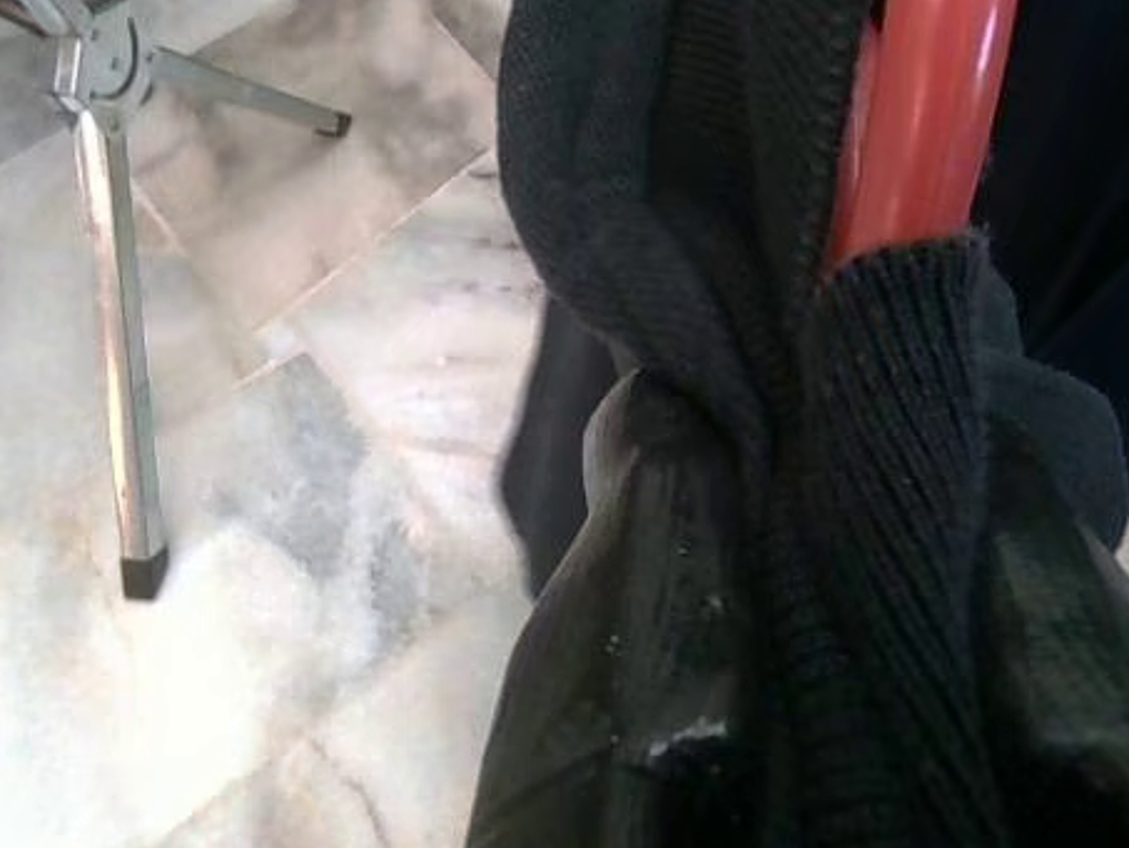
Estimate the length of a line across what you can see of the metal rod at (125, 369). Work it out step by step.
Actual size ≈ 34.8 cm
Endpoints: (98, 117), (150, 598)
Size in the image = √((150 - 98)² + (598 - 117)²) = 484 px
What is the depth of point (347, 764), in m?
0.705
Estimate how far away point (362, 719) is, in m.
0.720
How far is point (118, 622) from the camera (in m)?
0.737
